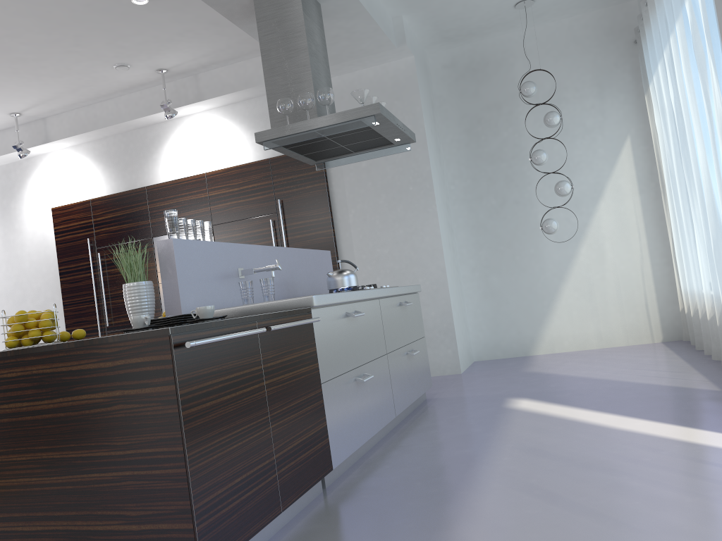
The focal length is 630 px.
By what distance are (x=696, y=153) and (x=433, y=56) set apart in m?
3.44

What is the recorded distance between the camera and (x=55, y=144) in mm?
7437

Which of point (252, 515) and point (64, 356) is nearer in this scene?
point (64, 356)

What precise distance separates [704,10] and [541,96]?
3.12 m

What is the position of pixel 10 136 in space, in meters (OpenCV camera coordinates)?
(-4.23, -1.62, 7.55)

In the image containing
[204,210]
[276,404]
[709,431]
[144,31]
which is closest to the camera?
[276,404]

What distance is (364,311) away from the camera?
3.66 metres

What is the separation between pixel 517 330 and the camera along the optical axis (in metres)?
6.79

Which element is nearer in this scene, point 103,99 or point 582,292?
point 582,292

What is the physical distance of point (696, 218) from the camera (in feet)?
15.7

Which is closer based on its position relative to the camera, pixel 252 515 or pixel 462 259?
pixel 252 515

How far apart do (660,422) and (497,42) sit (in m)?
4.86

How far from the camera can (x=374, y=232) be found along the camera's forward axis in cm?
640

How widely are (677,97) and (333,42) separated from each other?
2916 mm

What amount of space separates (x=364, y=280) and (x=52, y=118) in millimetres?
4219

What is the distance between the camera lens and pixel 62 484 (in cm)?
204

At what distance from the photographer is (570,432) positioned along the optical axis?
3330mm

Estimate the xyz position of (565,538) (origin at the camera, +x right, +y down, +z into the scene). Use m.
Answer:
(0.66, 0.87, 2.02)

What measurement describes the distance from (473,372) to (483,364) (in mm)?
508

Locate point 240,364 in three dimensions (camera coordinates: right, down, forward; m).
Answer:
(-0.44, 0.34, 2.27)

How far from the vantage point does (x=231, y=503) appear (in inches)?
81.8

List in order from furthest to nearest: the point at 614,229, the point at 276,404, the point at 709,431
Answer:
the point at 614,229, the point at 709,431, the point at 276,404

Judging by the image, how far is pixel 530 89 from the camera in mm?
6033
